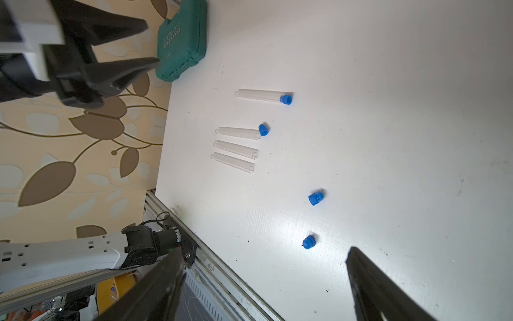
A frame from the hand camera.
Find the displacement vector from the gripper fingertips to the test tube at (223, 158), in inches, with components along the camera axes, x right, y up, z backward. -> (-3.7, 1.9, -13.9)
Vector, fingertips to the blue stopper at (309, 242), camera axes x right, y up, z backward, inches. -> (2.9, -2.9, -7.3)
